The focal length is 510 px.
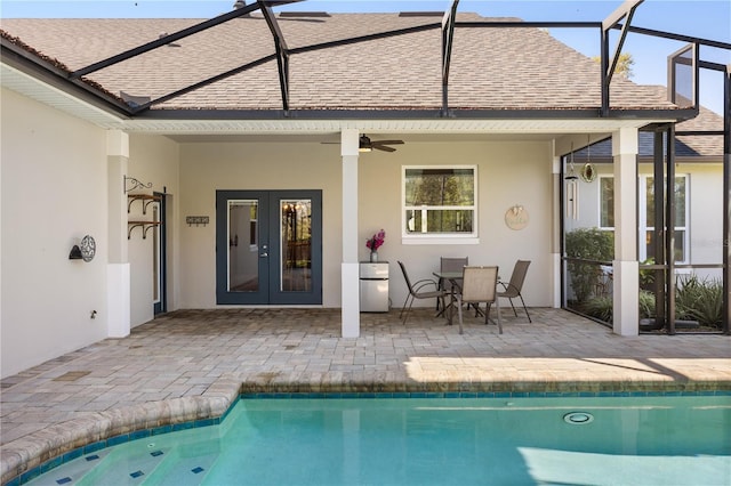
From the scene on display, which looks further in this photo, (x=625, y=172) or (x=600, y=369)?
(x=625, y=172)

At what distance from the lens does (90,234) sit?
6621mm

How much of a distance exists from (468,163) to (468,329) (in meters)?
3.57

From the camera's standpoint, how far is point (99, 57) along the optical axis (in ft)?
27.9

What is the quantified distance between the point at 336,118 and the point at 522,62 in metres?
3.88

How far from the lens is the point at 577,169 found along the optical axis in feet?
32.7

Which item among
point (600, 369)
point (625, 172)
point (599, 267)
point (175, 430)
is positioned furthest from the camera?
point (599, 267)

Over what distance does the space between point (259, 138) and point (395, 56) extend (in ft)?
9.22

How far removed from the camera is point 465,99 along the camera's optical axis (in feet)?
22.4

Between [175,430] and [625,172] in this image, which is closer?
[175,430]

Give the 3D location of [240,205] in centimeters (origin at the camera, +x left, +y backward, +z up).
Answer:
(238, -979, 71)

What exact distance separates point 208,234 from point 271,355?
4.47 m

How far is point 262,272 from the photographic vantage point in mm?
9719

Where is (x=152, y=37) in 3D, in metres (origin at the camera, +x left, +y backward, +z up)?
(4.11, -9.92, 3.98)

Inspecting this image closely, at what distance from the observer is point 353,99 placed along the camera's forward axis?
22.3 ft

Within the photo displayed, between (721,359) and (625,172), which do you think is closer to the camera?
(721,359)

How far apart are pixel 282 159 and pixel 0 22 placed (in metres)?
6.73

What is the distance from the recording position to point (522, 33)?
9852 millimetres

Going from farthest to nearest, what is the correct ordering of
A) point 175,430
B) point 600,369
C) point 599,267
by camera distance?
1. point 599,267
2. point 600,369
3. point 175,430

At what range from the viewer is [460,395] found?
194 inches

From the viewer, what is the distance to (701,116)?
11.1 m

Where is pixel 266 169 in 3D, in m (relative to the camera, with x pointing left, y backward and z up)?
(1.87, -9.72, 1.39)

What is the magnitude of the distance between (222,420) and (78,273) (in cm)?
327
